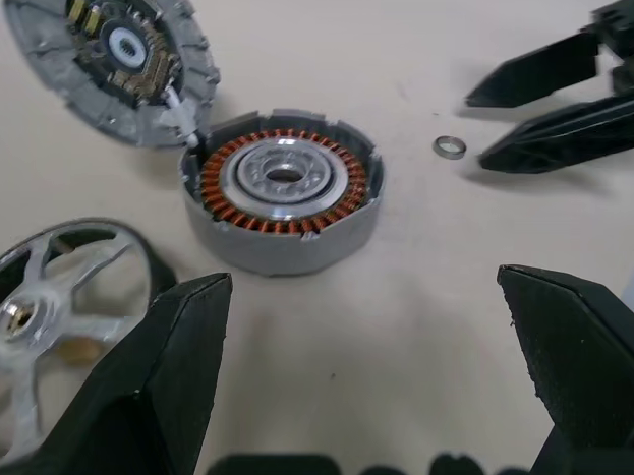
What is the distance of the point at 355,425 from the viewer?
0.133 m

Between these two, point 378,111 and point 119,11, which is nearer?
point 119,11

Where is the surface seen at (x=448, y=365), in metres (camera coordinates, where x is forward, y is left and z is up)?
(0.151, -0.050, -0.049)

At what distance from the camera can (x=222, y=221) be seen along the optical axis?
0.164 m

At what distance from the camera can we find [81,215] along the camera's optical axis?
0.597 ft

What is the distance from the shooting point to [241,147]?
0.194 m

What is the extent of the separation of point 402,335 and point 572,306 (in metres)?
0.090

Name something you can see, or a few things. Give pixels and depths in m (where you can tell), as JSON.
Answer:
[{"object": "silvery spoked rotor", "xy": [56, 307], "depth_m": 0.120}, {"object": "ring", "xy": [450, 147]}]

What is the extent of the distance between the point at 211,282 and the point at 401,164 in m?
0.163

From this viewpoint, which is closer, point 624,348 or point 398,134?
point 624,348

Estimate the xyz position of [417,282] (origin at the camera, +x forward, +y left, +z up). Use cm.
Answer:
(17.6, -4.4, -2.0)

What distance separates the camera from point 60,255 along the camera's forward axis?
0.474 ft

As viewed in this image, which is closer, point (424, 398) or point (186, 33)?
point (424, 398)

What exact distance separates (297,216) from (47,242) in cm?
9.1

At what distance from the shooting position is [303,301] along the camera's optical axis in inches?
6.49

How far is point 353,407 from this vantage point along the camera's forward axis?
13.7 cm

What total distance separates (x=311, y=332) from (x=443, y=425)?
0.056m

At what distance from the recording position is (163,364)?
0.065 meters
